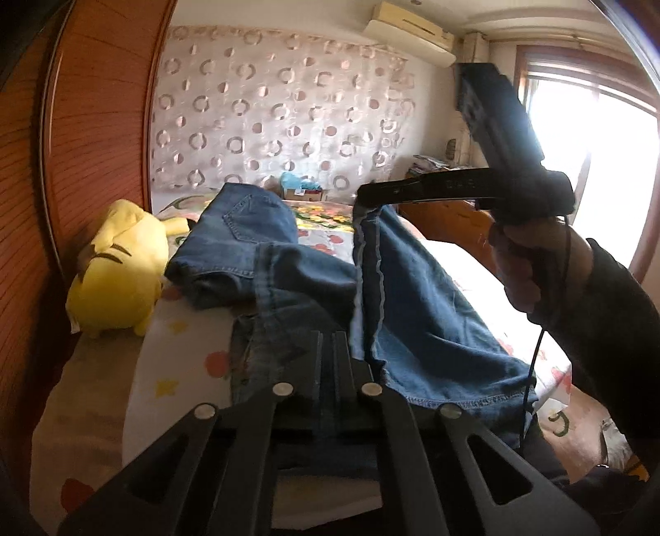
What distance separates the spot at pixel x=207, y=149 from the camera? 169.9 centimeters.
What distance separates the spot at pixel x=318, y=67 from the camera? 153.7 centimeters.
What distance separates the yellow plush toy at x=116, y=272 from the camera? 38.7 centimeters.
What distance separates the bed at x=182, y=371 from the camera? 20.7 centimeters.
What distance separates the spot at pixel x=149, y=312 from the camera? 44.9 centimeters.
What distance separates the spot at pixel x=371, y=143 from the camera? 200.1 centimeters.
